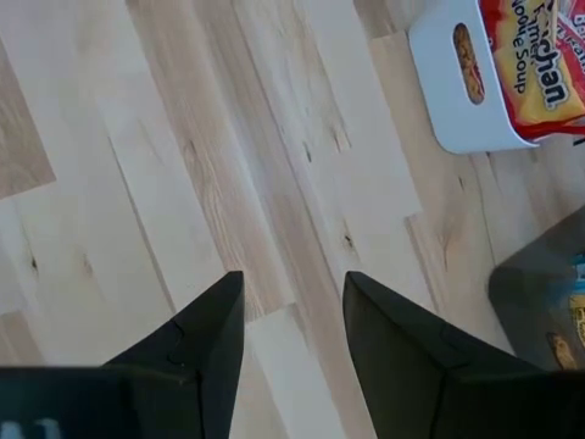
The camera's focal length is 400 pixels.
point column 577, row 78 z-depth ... 0.253 meters
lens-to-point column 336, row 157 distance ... 0.325 meters
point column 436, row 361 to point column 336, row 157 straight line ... 0.273 meters
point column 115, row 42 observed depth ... 0.270 meters
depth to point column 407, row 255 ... 0.346 meters
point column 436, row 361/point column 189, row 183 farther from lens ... point column 189, row 183
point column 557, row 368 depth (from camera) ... 0.337 meters
